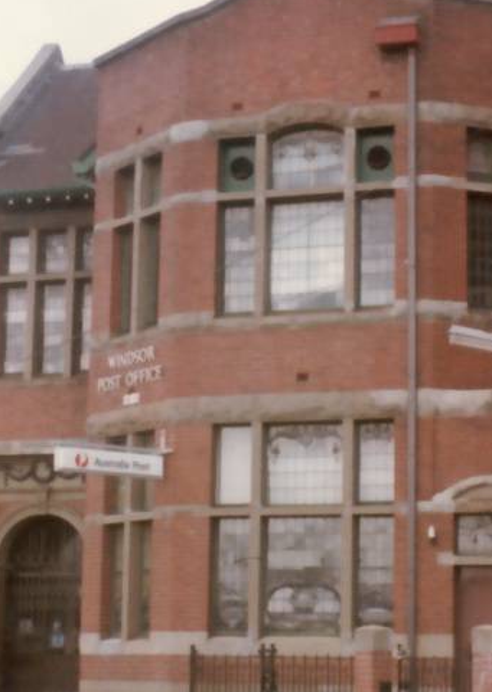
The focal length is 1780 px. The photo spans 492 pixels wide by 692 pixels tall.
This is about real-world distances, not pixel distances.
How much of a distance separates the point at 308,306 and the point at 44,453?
6312 millimetres

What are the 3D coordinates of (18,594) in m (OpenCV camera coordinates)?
(-3.65, 3.99, 28.54)

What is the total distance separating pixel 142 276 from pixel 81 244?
3400 mm

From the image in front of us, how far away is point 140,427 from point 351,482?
128 inches

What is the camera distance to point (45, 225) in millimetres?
28771

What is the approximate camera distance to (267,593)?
23267 millimetres

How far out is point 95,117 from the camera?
99.4 ft

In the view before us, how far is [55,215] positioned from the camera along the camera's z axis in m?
28.6

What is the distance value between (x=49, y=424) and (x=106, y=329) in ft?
9.73

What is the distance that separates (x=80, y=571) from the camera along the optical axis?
28066 mm

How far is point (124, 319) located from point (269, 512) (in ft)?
13.5

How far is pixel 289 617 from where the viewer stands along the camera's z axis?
23175 mm

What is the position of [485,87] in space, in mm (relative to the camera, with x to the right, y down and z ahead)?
(3223, -3485, 23935)

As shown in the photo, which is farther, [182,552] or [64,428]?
[64,428]

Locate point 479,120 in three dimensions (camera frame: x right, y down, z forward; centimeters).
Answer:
(313, -303, 2384)

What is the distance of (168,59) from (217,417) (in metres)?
5.30

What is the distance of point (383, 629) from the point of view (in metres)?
21.5

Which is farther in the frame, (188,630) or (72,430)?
(72,430)

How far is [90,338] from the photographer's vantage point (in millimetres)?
26484

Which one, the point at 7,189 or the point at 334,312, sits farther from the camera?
the point at 7,189

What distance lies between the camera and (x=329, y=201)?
23928mm
